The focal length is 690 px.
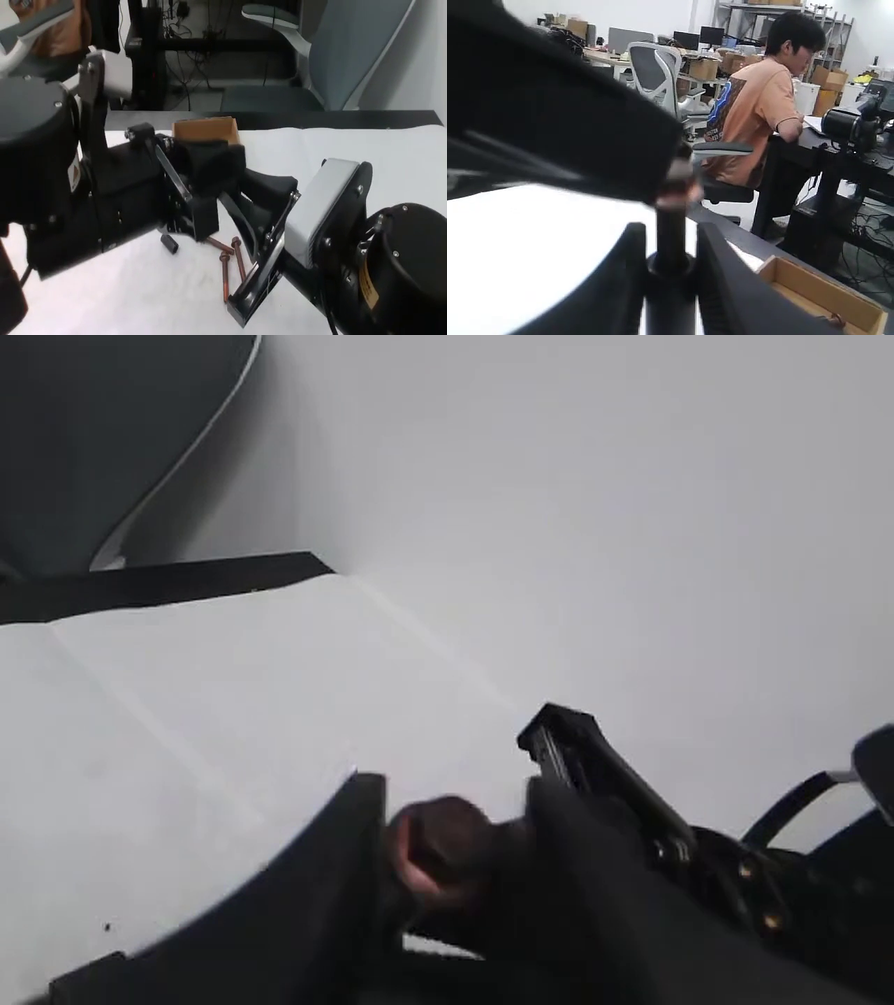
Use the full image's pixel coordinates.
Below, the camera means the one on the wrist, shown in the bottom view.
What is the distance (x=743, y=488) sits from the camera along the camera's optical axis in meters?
0.635

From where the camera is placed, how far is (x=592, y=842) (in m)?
0.095

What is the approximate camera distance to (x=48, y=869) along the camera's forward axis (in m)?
0.395

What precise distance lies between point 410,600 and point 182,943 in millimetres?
788

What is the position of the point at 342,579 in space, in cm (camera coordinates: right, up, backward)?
(-13.6, 7.7, -87.5)

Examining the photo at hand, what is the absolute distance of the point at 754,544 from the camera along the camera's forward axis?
640mm

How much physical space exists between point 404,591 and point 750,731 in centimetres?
41.9

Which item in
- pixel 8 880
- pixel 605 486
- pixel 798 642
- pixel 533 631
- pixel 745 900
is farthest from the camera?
pixel 533 631

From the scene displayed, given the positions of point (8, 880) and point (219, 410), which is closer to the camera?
point (8, 880)

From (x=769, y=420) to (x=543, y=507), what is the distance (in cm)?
22.5

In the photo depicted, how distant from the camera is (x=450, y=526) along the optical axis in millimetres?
801

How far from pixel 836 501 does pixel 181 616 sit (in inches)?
23.49

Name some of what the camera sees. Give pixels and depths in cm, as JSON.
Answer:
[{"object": "copper-coloured bolt", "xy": [426, 843], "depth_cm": 11.1}]

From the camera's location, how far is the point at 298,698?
0.631 meters

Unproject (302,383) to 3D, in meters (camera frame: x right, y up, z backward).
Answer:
(-0.180, 0.318, -0.857)

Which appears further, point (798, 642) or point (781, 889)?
point (798, 642)

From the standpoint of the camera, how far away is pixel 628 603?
2.343 feet

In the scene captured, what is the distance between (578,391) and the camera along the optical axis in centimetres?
69.2
